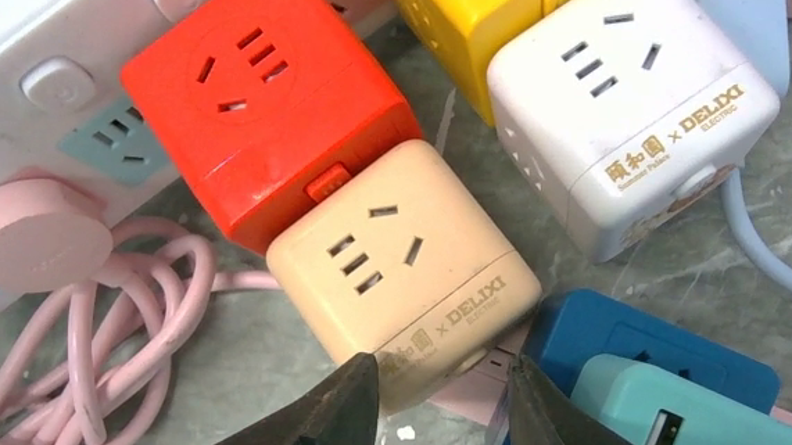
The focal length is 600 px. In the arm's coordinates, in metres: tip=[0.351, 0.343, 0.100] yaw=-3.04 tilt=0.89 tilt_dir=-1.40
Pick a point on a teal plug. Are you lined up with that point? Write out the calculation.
Teal plug: pixel (702, 433)
Spot straight below the gripper: (445, 365)
Gap right in the picture ≈ 0.058 m
Gap up in the picture ≈ -0.012 m
Picture right, in the arm's axes = (cos(yaw), sin(yaw)) = (cos(-3.04), sin(-3.04)) = (-0.995, -0.101)
Picture up, in the arm's axes = (-sin(yaw), cos(yaw)) = (0.101, -0.995)
Move = gap right · picture right + gap up · picture up = 0.058 · (-0.995, -0.101) + (-0.012) · (0.101, -0.995) = (-0.059, 0.006) m
Goal = tip + move = (0.351, 0.343) + (-0.059, 0.006) = (0.292, 0.349) m
Length of the move = √((-0.059)² + 0.006²) = 0.059 m
Lined up (within 0.02 m)? 0.059 ≥ 0.02, so no
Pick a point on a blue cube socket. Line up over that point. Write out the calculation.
Blue cube socket: pixel (587, 326)
Spot straight below the gripper: (445, 365)
Gap right in the picture ≈ 0.037 m
Gap up in the picture ≈ 0.010 m
Picture right, in the arm's axes = (cos(yaw), sin(yaw)) = (cos(-3.04), sin(-3.04)) = (-0.995, -0.101)
Picture up, in the arm's axes = (-sin(yaw), cos(yaw)) = (0.101, -0.995)
Move = gap right · picture right + gap up · picture up = 0.037 · (-0.995, -0.101) + 0.010 · (0.101, -0.995) = (-0.036, -0.014) m
Goal = tip + move = (0.351, 0.343) + (-0.036, -0.014) = (0.315, 0.329) m
Length of the move = √((-0.036)² + (-0.014)²) = 0.039 m
Lined up already (within 0.02 m)? 0.039 ≥ 0.02, so no
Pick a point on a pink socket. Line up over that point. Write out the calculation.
Pink socket: pixel (36, 229)
Spot straight below the gripper: (445, 365)
Gap right in the picture ≈ -0.121 m
Gap up in the picture ≈ 0.038 m
Picture right, in the arm's axes = (cos(yaw), sin(yaw)) = (cos(-3.04), sin(-3.04)) = (-0.995, -0.101)
Picture up, in the arm's axes = (-sin(yaw), cos(yaw)) = (0.101, -0.995)
Move = gap right · picture right + gap up · picture up = -0.121 · (-0.995, -0.101) + 0.038 · (0.101, -0.995) = (0.124, -0.026) m
Goal = tip + move = (0.351, 0.343) + (0.124, -0.026) = (0.475, 0.317) m
Length of the move = √(0.124² + (-0.026)²) = 0.127 m
Lined up already (within 0.02 m)? 0.127 ≥ 0.02, so no
